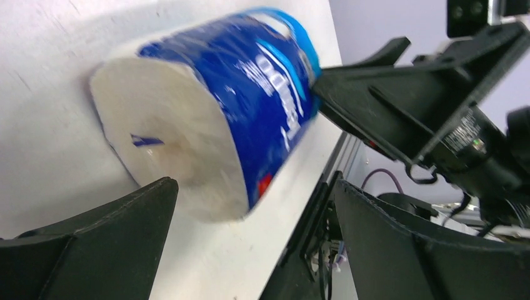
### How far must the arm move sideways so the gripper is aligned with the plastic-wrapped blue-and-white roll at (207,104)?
left by 2 cm

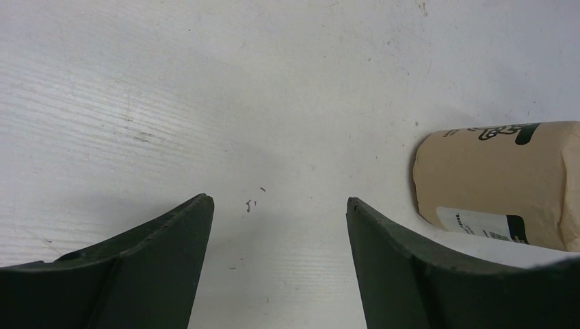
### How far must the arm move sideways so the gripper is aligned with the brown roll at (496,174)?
right by 17 cm

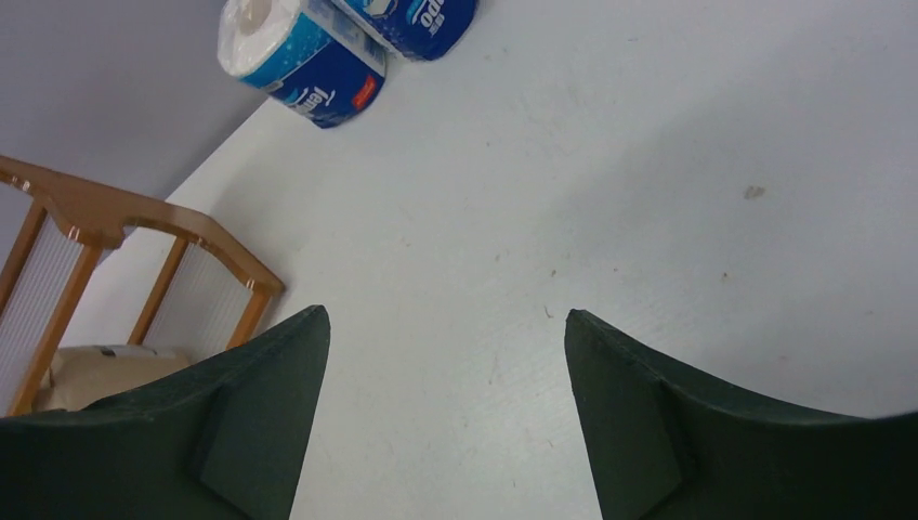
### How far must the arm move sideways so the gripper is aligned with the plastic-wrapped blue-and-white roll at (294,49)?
left by 13 cm

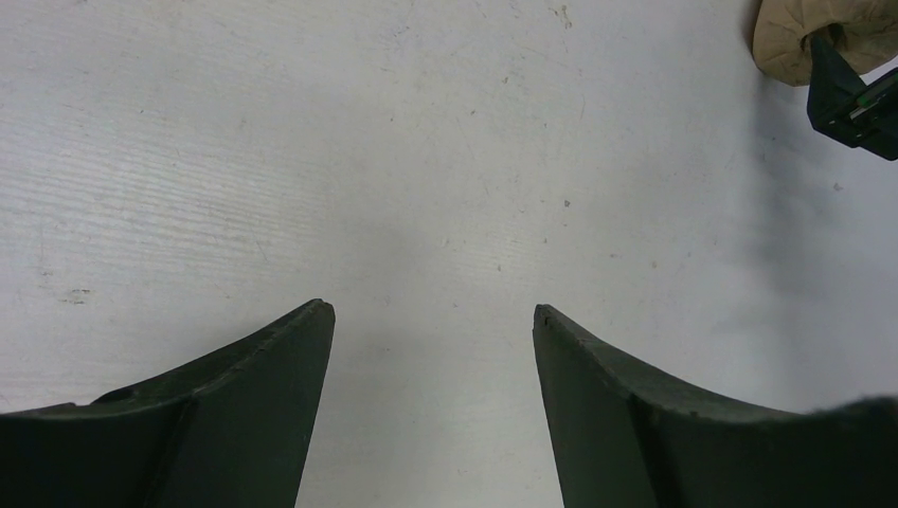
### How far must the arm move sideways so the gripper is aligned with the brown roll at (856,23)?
right by 33 cm

